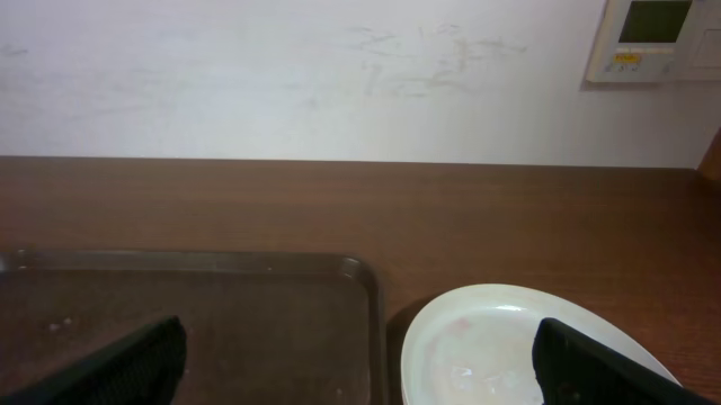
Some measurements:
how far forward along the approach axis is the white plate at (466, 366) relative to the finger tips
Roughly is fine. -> 13cm
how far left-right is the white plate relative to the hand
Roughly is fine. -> 8cm right
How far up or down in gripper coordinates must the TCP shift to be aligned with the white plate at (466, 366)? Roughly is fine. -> 16cm down
